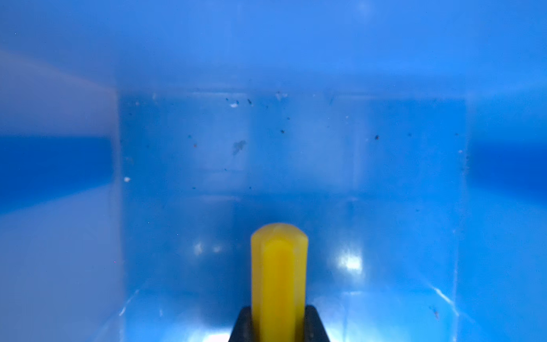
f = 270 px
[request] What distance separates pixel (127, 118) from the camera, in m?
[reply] 0.096 meters
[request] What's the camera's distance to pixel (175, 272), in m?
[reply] 0.105 meters
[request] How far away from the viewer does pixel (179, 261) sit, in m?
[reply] 0.104 meters
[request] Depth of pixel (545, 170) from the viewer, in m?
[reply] 0.072 meters
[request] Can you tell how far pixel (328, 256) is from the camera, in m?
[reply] 0.105 meters
